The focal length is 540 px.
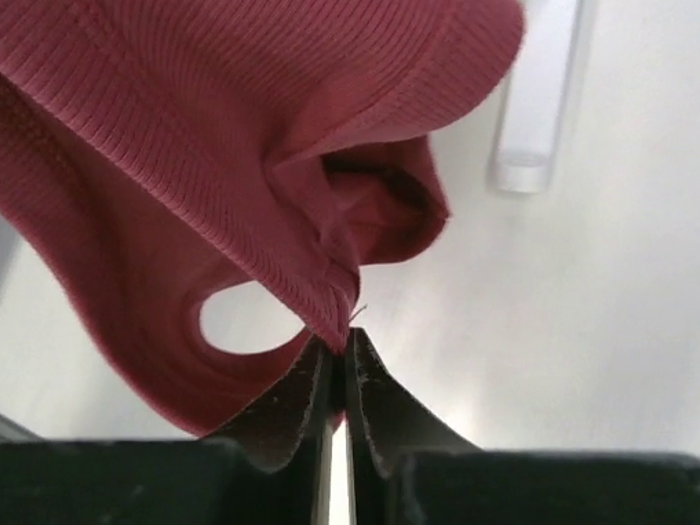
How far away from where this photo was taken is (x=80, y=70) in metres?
0.088

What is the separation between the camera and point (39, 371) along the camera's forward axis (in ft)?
1.423

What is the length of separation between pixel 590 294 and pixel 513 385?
64 mm

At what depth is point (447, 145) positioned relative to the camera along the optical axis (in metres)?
0.339

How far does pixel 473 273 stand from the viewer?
0.314 metres

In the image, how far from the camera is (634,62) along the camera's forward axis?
0.306m

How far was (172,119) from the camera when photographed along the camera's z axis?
10.3 centimetres

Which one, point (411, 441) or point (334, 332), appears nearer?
point (411, 441)

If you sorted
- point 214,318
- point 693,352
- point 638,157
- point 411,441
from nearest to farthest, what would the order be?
point 411,441
point 693,352
point 638,157
point 214,318

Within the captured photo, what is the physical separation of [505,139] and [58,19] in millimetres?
259

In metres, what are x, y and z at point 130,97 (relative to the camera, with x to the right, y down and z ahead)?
(-0.039, -0.029, 0.096)

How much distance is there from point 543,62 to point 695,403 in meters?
0.197

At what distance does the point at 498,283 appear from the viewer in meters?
0.307

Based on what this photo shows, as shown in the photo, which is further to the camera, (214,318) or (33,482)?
(214,318)

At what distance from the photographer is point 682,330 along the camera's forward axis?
0.265 m

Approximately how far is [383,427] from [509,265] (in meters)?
0.240

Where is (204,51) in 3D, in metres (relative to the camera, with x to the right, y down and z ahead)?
(-0.027, -0.039, 0.101)

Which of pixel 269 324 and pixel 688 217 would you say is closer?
pixel 688 217

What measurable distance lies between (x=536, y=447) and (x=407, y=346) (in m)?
0.089

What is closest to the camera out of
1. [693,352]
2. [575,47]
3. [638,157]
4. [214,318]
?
[693,352]

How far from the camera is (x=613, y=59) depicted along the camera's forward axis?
12.25 inches

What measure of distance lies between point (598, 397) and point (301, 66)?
0.793ft

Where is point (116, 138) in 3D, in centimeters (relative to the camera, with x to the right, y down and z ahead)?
(-4.1, -2.2, 9.5)
